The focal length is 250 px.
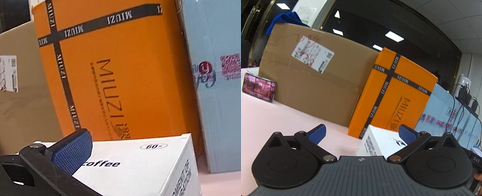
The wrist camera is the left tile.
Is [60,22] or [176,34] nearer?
[176,34]

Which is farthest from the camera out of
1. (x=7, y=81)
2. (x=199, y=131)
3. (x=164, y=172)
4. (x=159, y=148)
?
(x=7, y=81)

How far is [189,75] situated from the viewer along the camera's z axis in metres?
0.33

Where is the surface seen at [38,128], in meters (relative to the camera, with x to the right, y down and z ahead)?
(-0.174, 0.066, 0.519)

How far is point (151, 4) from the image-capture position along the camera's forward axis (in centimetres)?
27.7

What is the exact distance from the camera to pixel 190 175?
0.23m

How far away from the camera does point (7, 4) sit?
2947 mm

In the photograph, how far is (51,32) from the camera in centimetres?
36.7

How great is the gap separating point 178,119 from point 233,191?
0.11 m

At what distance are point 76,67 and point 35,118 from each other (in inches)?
8.45

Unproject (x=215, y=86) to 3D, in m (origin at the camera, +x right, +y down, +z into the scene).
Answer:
(0.115, -0.014, 0.295)

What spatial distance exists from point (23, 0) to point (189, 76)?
10.215 feet

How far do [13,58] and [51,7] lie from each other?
0.20 m

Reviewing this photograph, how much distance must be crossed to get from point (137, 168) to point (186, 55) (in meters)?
0.19

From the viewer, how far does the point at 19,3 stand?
2.91 meters

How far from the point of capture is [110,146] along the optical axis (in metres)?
0.26

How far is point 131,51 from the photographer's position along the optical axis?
0.995 feet

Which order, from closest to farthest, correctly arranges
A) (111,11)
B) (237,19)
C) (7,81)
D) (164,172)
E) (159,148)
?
(164,172), (159,148), (237,19), (111,11), (7,81)

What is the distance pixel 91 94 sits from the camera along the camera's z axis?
0.36 meters

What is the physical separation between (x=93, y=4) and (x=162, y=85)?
0.446 ft

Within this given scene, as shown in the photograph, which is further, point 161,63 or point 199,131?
point 199,131

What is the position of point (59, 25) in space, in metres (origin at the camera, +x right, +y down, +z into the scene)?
(-0.091, -0.102, 0.355)

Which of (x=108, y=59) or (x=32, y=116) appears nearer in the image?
(x=108, y=59)
